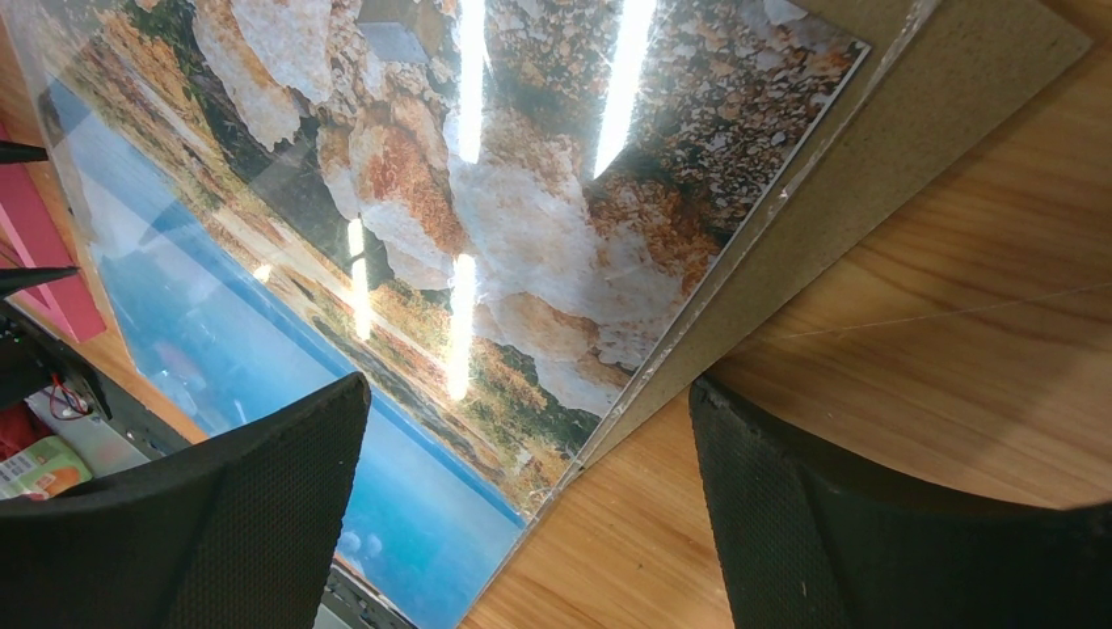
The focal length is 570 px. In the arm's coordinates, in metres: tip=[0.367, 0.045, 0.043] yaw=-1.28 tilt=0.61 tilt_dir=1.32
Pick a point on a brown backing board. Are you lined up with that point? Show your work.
Brown backing board: at (994, 46)
Spot straight below the gripper: (565, 347)
Offset right in the picture: about 0.073 m
Offset up in the picture: about 0.085 m
Picture right, in the arm's axes = (cos(yaw), sin(yaw)) = (cos(-1.28), sin(-1.28)) = (0.287, -0.958)
Picture up, in the arm's axes = (-sin(yaw), cos(yaw)) = (0.958, 0.287)
Move = offset right * picture right + offset up * picture up = 0.073 * (0.287, -0.958) + 0.085 * (0.958, 0.287) = (0.102, -0.046) m
Goal = tip + move = (0.367, 0.045) + (0.102, -0.046) = (0.469, -0.001) m
Length of the move = sqrt(0.102^2 + (-0.046)^2) = 0.112 m
Lined up (within 0.02 m)? 0.112 >= 0.02, so no
